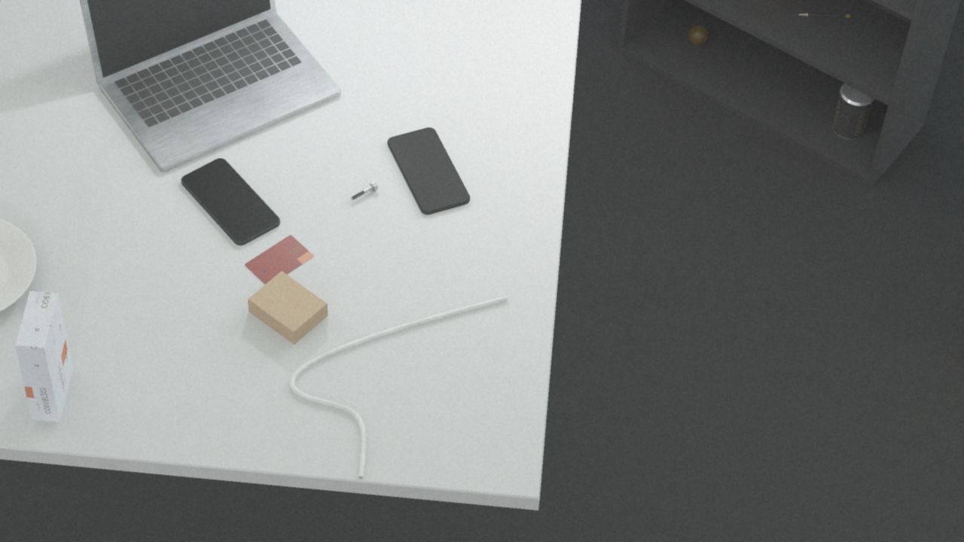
distance from the surface at (196, 58) to the box at (288, 307)? Answer: 52 cm
At what distance from the camera does the box at (288, 307) appear? Answer: 284 cm
How far does the phone at (428, 171) lie from the point of view of this shot? Answer: 304 cm
